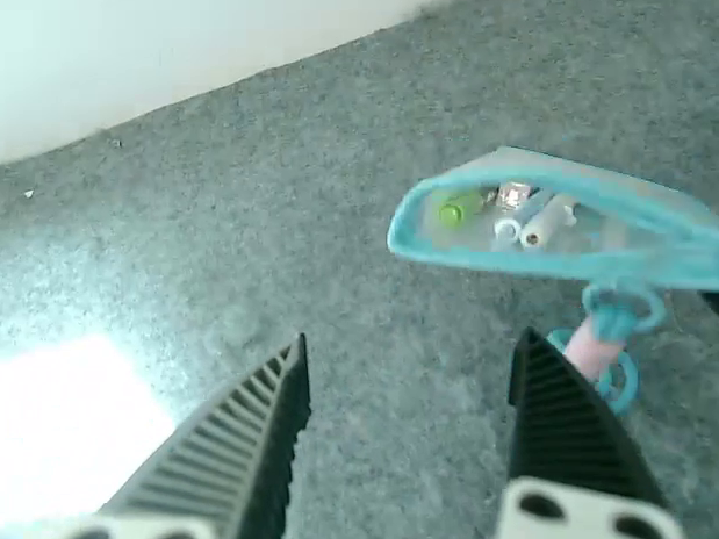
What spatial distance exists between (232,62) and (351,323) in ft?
0.852

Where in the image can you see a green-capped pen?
[455,210]

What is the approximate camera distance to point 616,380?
0.285 m

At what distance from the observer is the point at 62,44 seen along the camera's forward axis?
0.396 m

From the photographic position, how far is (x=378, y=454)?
0.291m

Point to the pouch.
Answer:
(638, 242)

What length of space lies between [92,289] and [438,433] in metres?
0.240

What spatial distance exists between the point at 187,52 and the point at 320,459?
1.083 feet

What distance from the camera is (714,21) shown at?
1.075 ft

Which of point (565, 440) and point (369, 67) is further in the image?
point (369, 67)

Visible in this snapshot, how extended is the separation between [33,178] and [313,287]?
0.256 meters

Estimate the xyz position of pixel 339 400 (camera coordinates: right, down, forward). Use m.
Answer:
(-0.012, 0.076, 0.306)

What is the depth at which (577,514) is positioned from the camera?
75 millimetres

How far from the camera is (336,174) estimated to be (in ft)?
1.156

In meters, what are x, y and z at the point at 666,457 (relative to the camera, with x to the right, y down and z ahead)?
(0.158, 0.096, 0.275)

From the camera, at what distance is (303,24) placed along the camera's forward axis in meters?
0.414

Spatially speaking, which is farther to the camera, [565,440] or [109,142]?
[109,142]

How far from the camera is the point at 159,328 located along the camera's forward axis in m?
0.331

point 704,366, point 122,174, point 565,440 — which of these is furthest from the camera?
point 122,174
